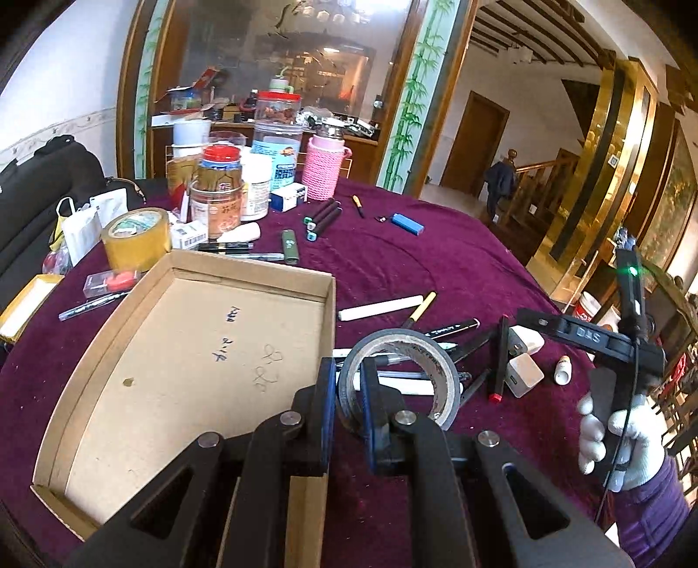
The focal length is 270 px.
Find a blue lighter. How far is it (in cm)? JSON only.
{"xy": [408, 224], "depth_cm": 54.8}
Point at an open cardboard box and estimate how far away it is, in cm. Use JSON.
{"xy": [196, 349], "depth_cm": 21.7}
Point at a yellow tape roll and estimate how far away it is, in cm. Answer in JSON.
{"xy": [136, 238], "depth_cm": 25.3}
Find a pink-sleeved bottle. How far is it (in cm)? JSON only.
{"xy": [321, 166], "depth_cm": 50.9}
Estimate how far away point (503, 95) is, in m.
3.280
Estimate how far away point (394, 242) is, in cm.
48.7
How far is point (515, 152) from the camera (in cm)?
249.8
